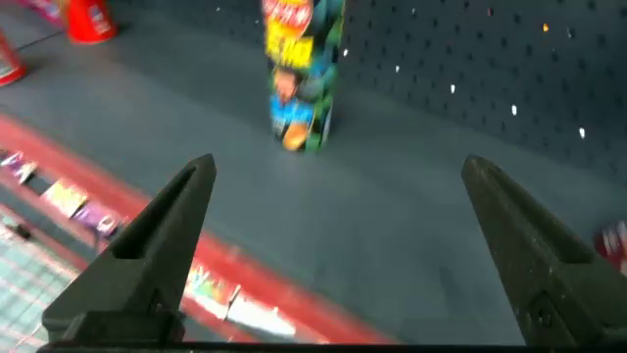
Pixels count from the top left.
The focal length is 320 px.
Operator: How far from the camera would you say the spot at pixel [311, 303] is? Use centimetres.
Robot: Roughly 26.4 centimetres from the viewpoint.
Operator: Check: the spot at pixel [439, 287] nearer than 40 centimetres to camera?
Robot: yes
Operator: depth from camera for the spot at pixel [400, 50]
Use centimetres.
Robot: About 40.8 centimetres from the camera.
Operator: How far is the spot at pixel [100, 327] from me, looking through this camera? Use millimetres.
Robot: Around 63 millimetres.
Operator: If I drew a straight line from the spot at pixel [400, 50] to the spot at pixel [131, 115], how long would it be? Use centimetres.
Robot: roughly 34.1 centimetres
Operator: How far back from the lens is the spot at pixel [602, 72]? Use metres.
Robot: That's 0.325 metres.
